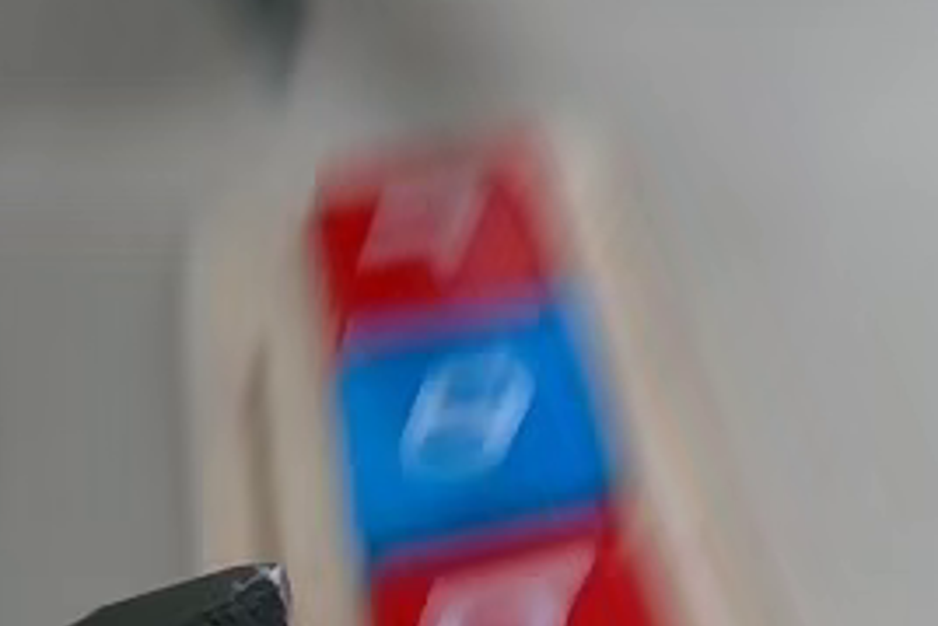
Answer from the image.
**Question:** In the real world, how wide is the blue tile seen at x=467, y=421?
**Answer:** 3.0 centimeters

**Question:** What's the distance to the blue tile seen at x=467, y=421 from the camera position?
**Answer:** 16.4 centimeters

